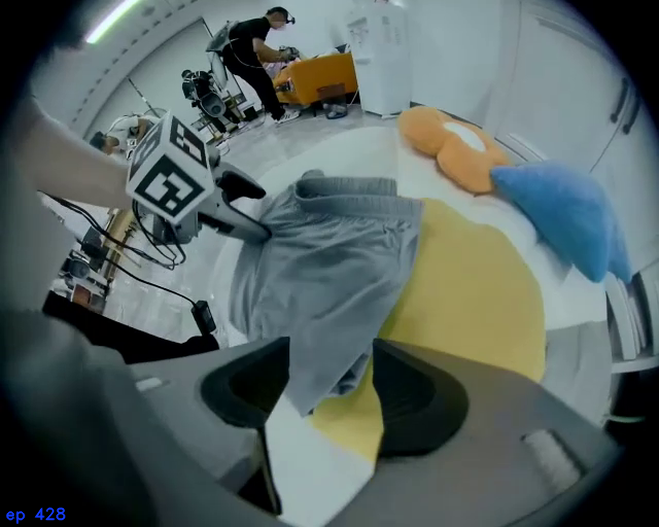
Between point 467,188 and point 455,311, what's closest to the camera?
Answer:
point 455,311
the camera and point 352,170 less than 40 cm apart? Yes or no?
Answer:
yes
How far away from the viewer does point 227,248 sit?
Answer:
28.7 cm
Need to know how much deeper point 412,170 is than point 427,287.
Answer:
13.2 cm
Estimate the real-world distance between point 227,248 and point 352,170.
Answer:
29.5 cm
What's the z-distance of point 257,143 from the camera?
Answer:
116.5 cm
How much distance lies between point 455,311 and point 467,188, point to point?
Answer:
26.5 cm
